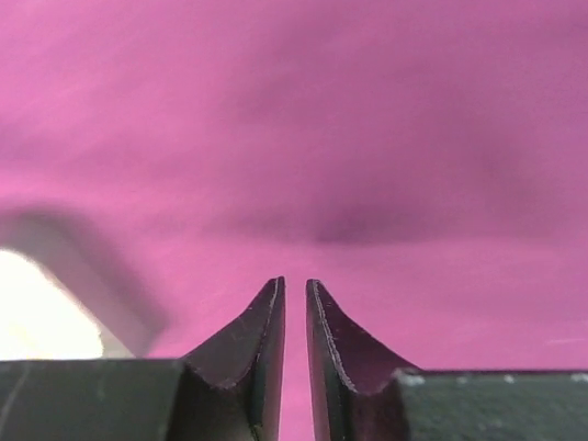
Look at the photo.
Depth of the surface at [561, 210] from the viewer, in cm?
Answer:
roughly 13.6cm
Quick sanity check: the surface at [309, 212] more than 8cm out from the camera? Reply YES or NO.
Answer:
YES
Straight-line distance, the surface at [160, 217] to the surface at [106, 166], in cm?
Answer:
roughly 2.7cm
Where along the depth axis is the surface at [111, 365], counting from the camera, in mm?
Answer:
roughly 34mm
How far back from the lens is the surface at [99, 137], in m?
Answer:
roughly 0.151m
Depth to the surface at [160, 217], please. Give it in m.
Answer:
roughly 0.169m
